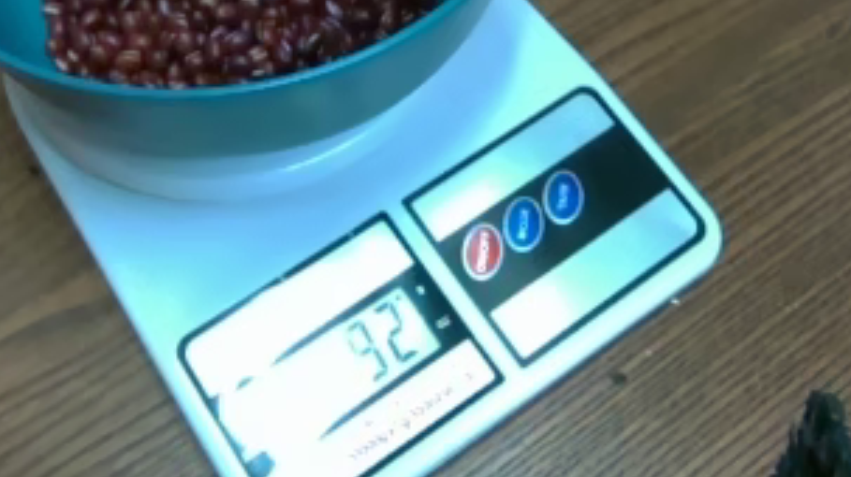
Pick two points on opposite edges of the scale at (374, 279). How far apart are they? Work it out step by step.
Physical size ≈ 15.1 cm
Edge pixels: (138, 331), (586, 62)
Size in pixels = √((586 − 138)² + (331 − 62)²) = 523 px
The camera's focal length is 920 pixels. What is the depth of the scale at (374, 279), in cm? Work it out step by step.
Depth = focal length × physical size ÷ size in pixels = 920 × 15.1 ÷ 523 = 26.6 cm
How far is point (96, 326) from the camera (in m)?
0.265
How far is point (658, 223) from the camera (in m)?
0.257
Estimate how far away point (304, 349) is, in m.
0.241
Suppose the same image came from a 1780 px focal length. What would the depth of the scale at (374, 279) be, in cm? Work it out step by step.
Depth = focal length × physical size ÷ size in pixels = 1780 × 15.1 ÷ 523 = 51.4 cm
